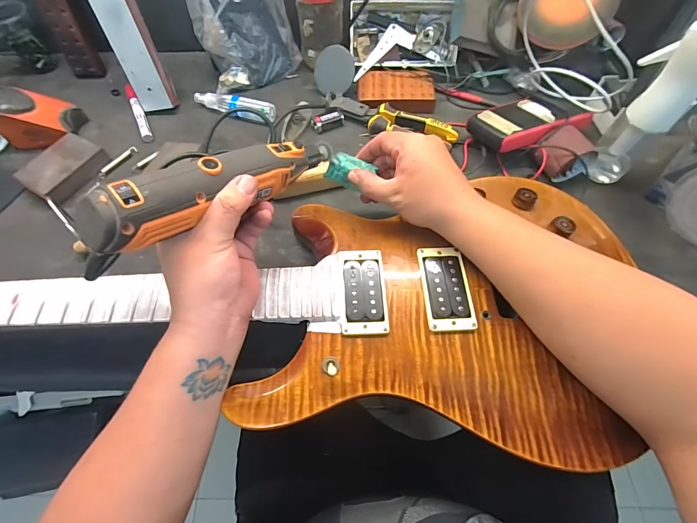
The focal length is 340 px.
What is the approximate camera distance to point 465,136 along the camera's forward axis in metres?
0.528

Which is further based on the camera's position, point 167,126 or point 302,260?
point 167,126

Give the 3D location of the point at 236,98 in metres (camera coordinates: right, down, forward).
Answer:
(-0.180, -0.260, 0.546)

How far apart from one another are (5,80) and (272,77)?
1.581 feet

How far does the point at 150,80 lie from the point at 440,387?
1.966ft

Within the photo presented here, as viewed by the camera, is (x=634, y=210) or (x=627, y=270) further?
(x=634, y=210)

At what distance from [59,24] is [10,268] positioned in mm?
415

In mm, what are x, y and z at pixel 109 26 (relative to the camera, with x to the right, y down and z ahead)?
(-340, -334, 480)

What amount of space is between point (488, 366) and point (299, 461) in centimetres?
33.2

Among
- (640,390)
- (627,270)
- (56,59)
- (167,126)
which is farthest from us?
(56,59)

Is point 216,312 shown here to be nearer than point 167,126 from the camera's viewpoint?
Yes

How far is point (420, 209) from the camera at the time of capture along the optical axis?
350 millimetres

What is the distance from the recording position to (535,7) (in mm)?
511

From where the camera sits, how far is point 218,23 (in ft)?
1.765

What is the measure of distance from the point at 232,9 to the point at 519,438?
67.4cm

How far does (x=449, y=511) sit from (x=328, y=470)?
0.659 ft

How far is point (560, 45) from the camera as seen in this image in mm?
512

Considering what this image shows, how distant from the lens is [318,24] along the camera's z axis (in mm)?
553

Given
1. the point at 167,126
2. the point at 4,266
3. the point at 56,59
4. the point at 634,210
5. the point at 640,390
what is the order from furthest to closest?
the point at 56,59 > the point at 167,126 > the point at 634,210 > the point at 4,266 > the point at 640,390

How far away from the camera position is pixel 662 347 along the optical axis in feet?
0.822

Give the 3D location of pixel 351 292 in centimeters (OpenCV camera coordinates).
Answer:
(0.2, 3.2, 35.0)

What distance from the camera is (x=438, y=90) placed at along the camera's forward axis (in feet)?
1.931

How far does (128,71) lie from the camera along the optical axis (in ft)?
1.699
